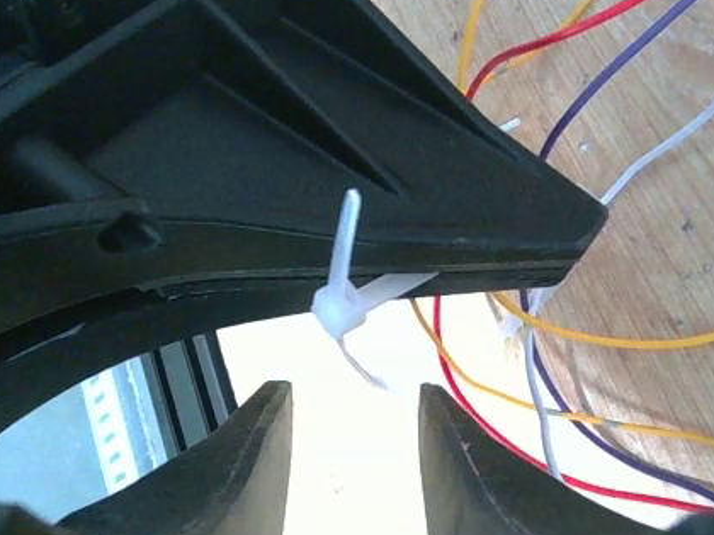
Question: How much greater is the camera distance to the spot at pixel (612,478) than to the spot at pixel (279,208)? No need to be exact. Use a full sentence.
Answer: The depth gap between the spot at pixel (279,208) and the farther spot at pixel (612,478) is 0.05 m.

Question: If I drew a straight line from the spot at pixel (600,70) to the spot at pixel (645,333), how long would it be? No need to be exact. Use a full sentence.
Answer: The distance of the spot at pixel (600,70) from the spot at pixel (645,333) is about 0.06 m.

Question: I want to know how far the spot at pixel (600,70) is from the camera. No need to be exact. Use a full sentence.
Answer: The camera is separated from the spot at pixel (600,70) by 0.16 m.

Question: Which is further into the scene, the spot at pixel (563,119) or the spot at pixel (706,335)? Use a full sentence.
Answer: Of the spot at pixel (563,119) and the spot at pixel (706,335), the more distant from the viewpoint is the spot at pixel (563,119).

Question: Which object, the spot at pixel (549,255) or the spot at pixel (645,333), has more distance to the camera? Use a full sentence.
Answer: From the camera's viewpoint, the farther of the spot at pixel (549,255) and the spot at pixel (645,333) is the spot at pixel (645,333).

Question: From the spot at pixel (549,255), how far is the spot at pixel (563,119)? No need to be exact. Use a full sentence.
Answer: The distance of the spot at pixel (549,255) from the spot at pixel (563,119) is about 0.06 m.

